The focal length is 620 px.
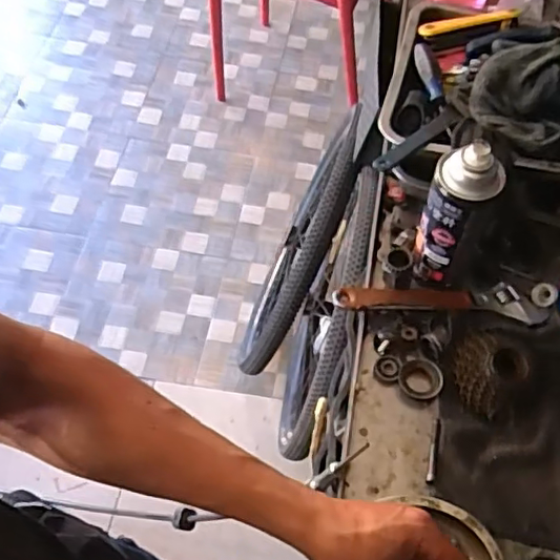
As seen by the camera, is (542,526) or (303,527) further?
(542,526)

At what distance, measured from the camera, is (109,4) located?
8.149 feet

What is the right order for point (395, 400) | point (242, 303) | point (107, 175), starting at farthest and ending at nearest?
1. point (107, 175)
2. point (242, 303)
3. point (395, 400)

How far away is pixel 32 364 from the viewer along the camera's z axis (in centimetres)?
40.7

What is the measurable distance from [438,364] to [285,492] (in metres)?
0.267

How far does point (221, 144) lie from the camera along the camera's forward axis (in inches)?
83.21

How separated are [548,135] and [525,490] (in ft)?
1.231

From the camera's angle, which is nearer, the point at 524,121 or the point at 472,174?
the point at 472,174

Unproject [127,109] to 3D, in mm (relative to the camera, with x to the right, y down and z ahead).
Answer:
(-475, -529, 2128)

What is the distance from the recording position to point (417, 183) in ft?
2.297

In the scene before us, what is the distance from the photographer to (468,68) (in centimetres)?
75.2

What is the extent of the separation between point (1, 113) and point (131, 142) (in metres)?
0.413

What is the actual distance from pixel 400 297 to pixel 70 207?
1.459m

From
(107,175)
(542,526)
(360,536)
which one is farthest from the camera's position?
(107,175)

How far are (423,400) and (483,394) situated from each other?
0.196ft

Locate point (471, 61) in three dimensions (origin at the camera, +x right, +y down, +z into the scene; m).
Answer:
(0.233, -0.256, 0.758)

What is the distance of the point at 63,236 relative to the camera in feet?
6.062

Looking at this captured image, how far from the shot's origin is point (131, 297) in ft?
5.724

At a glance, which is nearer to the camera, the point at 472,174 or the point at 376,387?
the point at 472,174

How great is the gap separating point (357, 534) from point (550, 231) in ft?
1.421

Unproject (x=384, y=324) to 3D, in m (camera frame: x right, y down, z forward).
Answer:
(0.115, 0.051, 0.658)

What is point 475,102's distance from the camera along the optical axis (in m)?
0.683

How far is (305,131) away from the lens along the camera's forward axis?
208.6cm
